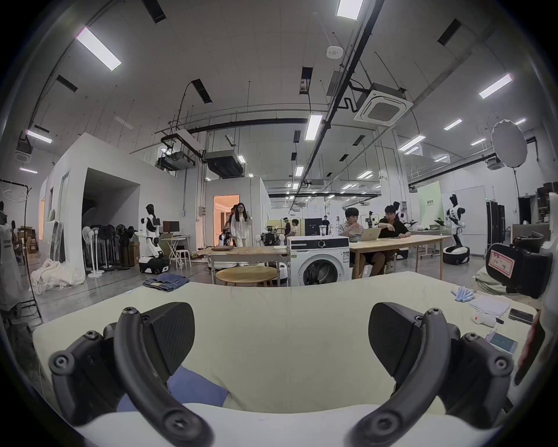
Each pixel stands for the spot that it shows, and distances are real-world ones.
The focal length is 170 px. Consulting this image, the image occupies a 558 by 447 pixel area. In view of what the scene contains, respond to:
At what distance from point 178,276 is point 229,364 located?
0.930 meters

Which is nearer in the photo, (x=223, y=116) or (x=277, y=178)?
(x=223, y=116)

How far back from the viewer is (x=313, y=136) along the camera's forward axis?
4051 millimetres

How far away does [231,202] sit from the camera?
260.52 inches

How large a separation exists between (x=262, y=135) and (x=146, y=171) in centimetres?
514.8

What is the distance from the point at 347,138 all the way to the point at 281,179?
423.9 cm

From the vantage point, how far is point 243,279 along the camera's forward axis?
5.458 feet

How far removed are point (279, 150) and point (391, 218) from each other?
750.2 centimetres

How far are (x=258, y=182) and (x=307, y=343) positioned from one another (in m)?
6.568

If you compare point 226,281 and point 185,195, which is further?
point 185,195

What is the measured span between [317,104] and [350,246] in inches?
213.40

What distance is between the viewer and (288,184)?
921.7cm

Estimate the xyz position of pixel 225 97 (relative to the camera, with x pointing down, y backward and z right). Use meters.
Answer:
(-4.176, -4.258, -1.771)

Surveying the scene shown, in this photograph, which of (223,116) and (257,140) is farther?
(257,140)

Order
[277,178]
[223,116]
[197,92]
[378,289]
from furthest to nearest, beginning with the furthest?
[277,178]
[223,116]
[197,92]
[378,289]

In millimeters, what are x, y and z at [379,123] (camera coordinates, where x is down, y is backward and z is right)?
(-2307, -2909, 2307)

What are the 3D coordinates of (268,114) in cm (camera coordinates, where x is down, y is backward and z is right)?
(-406.8, -531.4, -40.5)

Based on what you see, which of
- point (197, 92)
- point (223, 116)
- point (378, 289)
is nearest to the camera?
point (378, 289)

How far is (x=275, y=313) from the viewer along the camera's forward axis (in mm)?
668

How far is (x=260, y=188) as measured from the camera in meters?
6.635

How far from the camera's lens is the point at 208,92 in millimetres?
3892

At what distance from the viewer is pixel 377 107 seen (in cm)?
240.8

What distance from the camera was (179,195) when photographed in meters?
5.603
